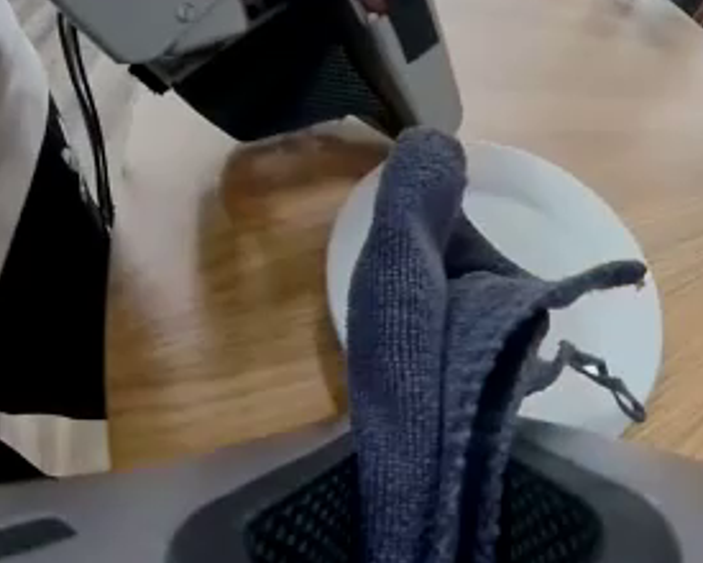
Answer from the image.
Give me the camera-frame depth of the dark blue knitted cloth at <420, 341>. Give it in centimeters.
Roughly 8.5 cm
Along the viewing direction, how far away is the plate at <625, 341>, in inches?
Roughly 5.6 in
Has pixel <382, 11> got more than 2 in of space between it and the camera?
Yes
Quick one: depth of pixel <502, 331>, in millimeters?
Roughly 85 mm
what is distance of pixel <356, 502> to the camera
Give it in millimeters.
Roughly 86 mm
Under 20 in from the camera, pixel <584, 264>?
Yes
